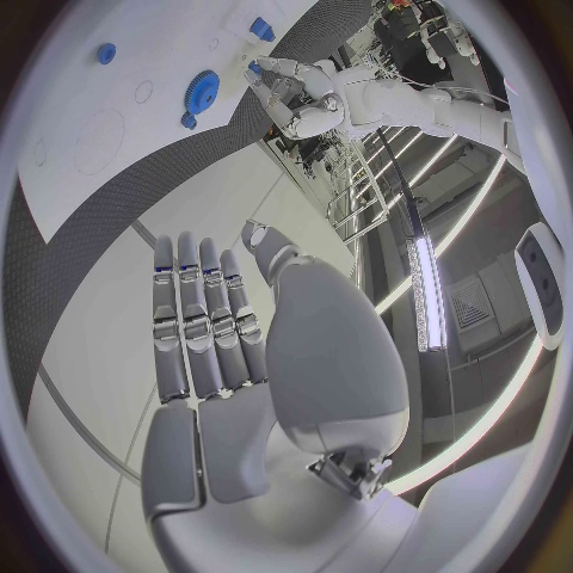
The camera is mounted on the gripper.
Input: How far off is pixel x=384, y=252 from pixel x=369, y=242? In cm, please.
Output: About 31.4 centimetres
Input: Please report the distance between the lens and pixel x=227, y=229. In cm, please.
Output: About 96.4 centimetres
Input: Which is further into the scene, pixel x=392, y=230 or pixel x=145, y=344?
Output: Pixel x=392, y=230
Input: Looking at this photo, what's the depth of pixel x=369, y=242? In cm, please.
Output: About 234.9 centimetres
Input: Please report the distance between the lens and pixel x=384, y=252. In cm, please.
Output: About 211.2 centimetres
